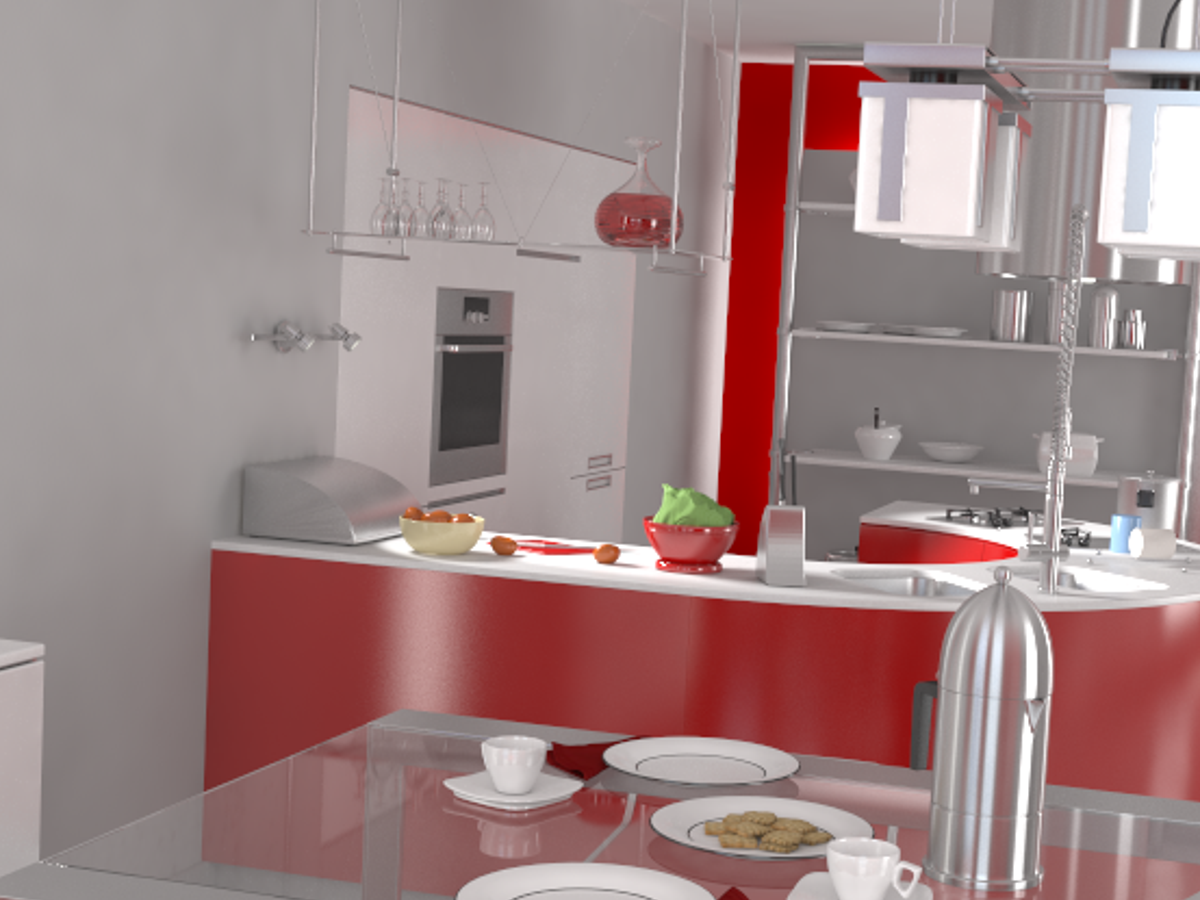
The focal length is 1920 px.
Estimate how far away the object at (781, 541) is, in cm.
444.9
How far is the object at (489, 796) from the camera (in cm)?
195.2
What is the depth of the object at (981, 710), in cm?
177.1
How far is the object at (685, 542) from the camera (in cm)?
457.5
